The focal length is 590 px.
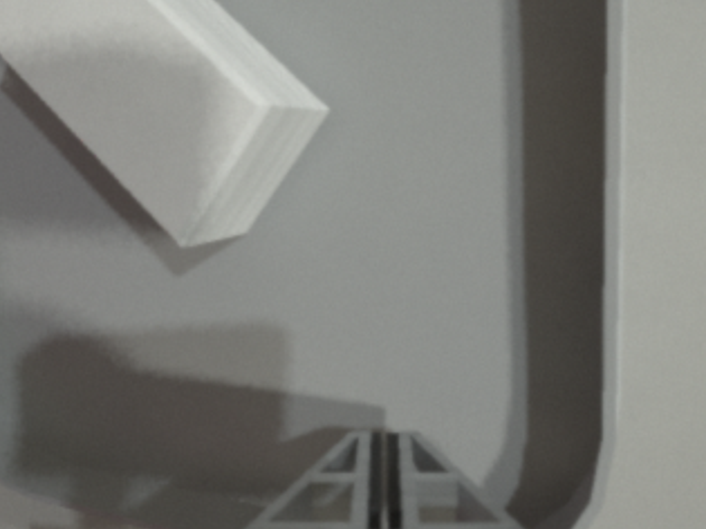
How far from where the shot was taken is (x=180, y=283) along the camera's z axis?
5.92 inches

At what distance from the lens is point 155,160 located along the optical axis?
115 mm

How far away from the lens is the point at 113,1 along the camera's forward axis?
4.40 inches

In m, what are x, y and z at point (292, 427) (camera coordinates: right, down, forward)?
(-0.014, 0.040, 0.143)

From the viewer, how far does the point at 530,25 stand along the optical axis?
0.102 metres

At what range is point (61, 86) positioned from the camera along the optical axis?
12.2cm

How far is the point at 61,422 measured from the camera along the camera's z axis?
183 mm

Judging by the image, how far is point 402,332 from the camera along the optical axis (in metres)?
0.125

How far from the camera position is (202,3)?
122mm

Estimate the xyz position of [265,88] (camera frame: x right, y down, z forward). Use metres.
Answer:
(-0.015, -0.031, 0.107)
